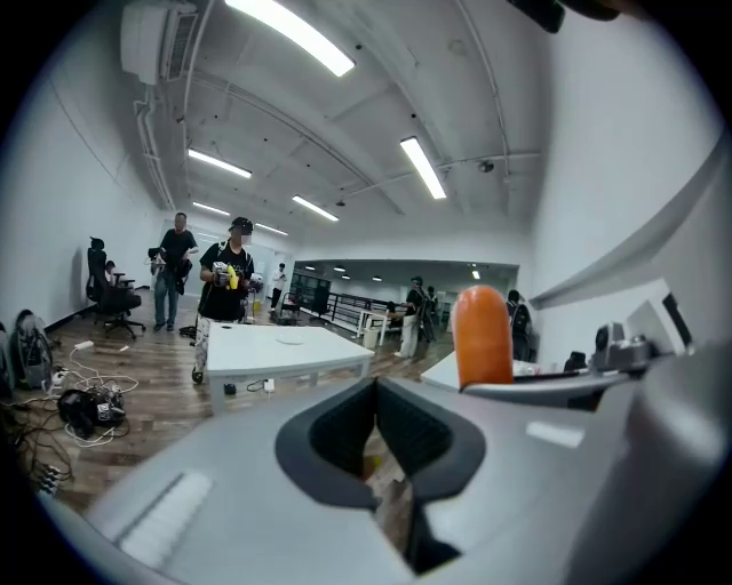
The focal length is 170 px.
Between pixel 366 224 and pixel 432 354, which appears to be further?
pixel 366 224

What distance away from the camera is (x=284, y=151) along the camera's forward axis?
2.555m

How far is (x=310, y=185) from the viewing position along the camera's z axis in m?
3.697

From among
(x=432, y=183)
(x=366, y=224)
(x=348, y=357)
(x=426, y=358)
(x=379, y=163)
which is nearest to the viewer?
(x=348, y=357)

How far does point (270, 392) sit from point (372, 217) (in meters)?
4.637

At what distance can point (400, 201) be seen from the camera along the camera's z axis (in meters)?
3.598

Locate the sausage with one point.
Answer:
(480, 337)

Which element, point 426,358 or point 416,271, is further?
point 416,271

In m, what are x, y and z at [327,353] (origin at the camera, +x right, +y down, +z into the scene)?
(-0.211, 0.319, 0.849)

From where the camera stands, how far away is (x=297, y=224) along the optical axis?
5599 millimetres

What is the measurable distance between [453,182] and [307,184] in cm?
324.0

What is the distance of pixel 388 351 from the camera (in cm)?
336.9

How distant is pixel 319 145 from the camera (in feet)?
7.238

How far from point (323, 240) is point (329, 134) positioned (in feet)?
13.190

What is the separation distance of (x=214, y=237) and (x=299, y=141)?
4195 mm

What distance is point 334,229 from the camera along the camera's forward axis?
5.586 m

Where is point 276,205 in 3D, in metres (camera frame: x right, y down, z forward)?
(-2.949, -2.781, 4.794)

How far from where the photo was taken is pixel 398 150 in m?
2.232
